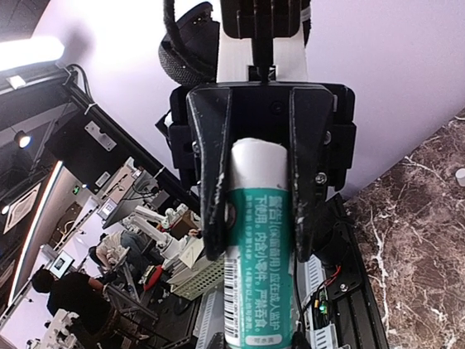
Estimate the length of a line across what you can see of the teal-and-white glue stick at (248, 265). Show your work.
True size ≈ 2.0 cm
Edges: (225, 265), (290, 265)
Apparent size = 290 − 225 = 65 px
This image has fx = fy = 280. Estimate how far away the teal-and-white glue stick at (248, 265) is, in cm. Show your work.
Distance from the camera = focal length × true size / apparent size = 280 × 2.0 / 65 = 8.6 cm
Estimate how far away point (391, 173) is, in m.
0.598
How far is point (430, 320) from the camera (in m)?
0.309
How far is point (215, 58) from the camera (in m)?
0.190
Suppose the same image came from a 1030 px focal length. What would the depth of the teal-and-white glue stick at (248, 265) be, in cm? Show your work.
Distance from the camera = focal length × true size / apparent size = 1030 × 2.0 / 65 = 31.7 cm
